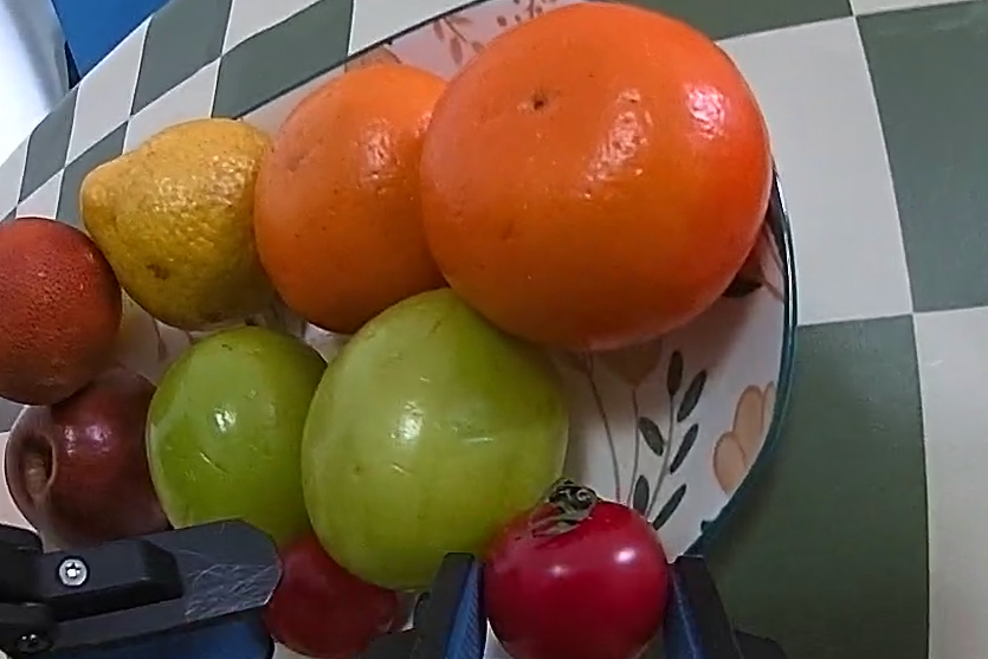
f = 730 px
In a camera frame with z pointing forward, is the z-offset from the stemmed tomato at (576, 587) to the red apple negative or positive? Answer in JSON.

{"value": "positive"}

If this photo were converted to a disparity image with closer points shown lighter, which would be lighter, the dark reddish orange at (34, 311) or the large orange at (595, 170)? Answer in JSON.

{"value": "the large orange"}

Suppose the right side of the image were blacked out. Would the red apple be hidden? Answer in JSON.

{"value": "no"}

To focus on the dark reddish orange at (34, 311) instead of the large orange at (595, 170), should a photographer set the lens nearer or farther? Answer in JSON.

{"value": "farther"}

Ranked by vertical place in the image, with rank 1 nearest the top edge, which of the red apple or the yellow lemon has the lower-numbered rank? Answer in JSON.

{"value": "the yellow lemon"}

